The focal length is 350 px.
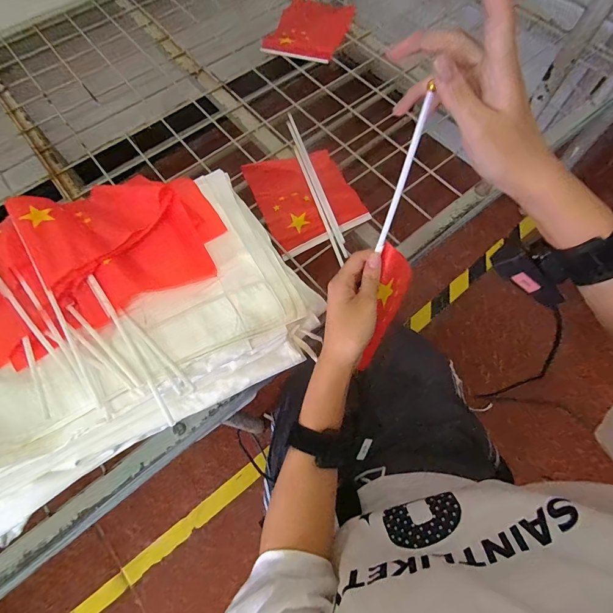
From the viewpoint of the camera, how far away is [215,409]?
15.88 inches

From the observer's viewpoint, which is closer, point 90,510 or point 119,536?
point 90,510

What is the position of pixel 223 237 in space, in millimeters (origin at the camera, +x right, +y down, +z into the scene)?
(-100, -84, 425)

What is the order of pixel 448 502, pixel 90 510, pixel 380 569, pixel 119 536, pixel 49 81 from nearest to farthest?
pixel 380 569 → pixel 448 502 → pixel 90 510 → pixel 49 81 → pixel 119 536

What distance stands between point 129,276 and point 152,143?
31.1 centimetres

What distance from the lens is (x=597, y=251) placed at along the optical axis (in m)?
0.27

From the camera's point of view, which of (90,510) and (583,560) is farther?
(90,510)

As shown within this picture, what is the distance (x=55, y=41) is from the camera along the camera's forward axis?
2.302ft

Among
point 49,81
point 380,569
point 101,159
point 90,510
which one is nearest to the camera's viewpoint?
point 380,569

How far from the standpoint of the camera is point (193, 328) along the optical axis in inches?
14.67

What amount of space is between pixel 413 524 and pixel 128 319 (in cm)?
34.1

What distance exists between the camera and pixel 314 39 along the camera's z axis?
687 millimetres

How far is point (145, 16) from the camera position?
0.73m

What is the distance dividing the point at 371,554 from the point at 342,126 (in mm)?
614

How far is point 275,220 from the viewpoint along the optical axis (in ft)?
1.68

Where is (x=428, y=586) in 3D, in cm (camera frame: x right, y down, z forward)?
(8.2, 18.7, 23.4)

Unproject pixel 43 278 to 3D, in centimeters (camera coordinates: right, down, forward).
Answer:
(-28.6, -3.1, 38.1)

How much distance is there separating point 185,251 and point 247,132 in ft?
0.99

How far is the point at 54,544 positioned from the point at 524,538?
1.428ft

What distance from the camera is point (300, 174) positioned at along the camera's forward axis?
0.54 m

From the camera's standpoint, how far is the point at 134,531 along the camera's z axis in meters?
0.76

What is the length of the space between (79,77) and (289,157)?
0.45 m

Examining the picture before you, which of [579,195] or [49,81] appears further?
[49,81]
